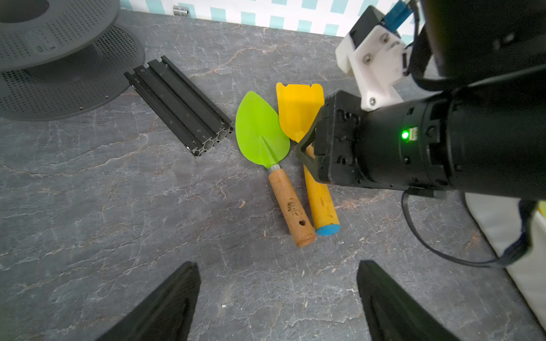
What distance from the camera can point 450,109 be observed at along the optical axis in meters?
0.10

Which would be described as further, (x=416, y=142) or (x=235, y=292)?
(x=235, y=292)

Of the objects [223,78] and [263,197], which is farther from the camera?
[223,78]

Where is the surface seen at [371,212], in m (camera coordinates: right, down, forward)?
(0.118, 0.055, 0.235)

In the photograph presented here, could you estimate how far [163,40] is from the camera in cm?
31.8

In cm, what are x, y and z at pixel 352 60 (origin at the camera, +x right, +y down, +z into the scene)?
(6.8, -8.7, 17.1)

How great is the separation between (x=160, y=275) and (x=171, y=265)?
0.036 ft

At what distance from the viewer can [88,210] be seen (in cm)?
19.3

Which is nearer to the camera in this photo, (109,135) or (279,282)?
(279,282)

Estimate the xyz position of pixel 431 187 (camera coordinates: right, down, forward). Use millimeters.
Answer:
(93, 13, 115)

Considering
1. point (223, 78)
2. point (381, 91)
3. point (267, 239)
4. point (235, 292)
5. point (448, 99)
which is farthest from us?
point (223, 78)

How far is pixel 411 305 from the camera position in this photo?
65mm

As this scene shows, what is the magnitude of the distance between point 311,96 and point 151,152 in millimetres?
220

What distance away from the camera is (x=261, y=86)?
30.2cm

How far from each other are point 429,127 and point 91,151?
318 millimetres

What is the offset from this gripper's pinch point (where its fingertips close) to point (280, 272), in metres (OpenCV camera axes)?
(0.005, 0.052, 0.098)

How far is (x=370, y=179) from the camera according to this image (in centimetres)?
14.9

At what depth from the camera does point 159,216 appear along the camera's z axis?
20.0 cm

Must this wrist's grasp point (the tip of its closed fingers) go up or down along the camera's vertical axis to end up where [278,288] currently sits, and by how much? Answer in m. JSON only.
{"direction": "down", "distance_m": 0.063}

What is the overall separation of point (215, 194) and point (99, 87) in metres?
0.21

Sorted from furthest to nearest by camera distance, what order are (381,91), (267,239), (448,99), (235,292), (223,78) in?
1. (223,78)
2. (267,239)
3. (235,292)
4. (381,91)
5. (448,99)

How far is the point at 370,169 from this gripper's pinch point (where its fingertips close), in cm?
9.6

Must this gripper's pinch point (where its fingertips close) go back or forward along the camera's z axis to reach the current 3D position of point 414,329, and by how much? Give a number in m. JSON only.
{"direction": "back", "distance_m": 0.037}

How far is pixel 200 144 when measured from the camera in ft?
0.74

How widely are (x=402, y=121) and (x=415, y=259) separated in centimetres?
18.0

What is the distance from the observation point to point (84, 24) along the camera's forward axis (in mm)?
213

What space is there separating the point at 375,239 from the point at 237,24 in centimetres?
40.9
